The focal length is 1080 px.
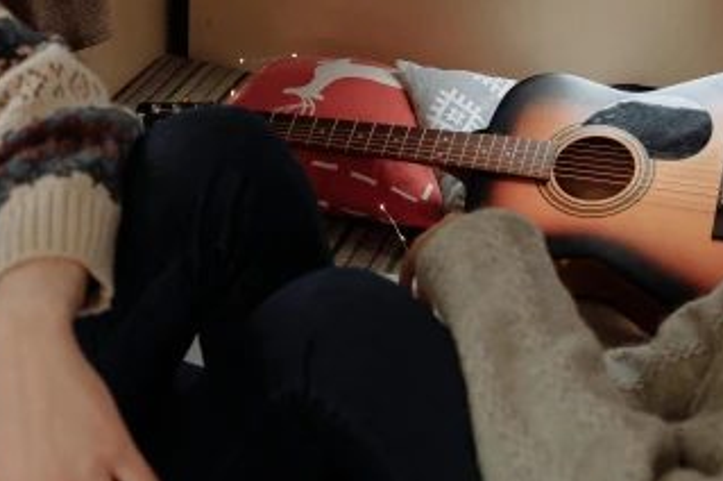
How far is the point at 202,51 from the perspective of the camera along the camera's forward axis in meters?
2.17

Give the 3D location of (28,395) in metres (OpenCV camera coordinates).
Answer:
(-0.22, 0.10, 0.70)

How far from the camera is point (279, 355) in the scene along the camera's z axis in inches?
30.3

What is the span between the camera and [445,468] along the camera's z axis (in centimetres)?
74

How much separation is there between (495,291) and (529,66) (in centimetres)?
124

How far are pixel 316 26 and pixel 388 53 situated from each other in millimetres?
153

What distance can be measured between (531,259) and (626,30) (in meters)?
1.16

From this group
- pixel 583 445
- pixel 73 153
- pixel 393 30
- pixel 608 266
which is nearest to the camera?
pixel 583 445

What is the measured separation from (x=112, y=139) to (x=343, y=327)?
25 cm

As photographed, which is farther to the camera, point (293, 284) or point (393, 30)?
point (393, 30)

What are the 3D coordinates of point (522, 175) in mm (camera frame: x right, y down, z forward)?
(231, -94, 1570)

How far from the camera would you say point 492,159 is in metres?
1.59

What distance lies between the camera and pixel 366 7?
2015 mm

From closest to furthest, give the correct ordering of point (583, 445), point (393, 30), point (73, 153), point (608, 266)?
point (583, 445)
point (73, 153)
point (608, 266)
point (393, 30)

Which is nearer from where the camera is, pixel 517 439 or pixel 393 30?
pixel 517 439

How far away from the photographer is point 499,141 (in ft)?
5.29

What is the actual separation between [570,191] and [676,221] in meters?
0.16

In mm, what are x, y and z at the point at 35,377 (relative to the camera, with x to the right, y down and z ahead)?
(-216, 91, 707)

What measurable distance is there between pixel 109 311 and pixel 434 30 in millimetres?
1226

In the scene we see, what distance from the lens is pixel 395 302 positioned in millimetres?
782

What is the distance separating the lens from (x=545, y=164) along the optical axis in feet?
5.16

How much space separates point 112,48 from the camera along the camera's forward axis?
1994 mm
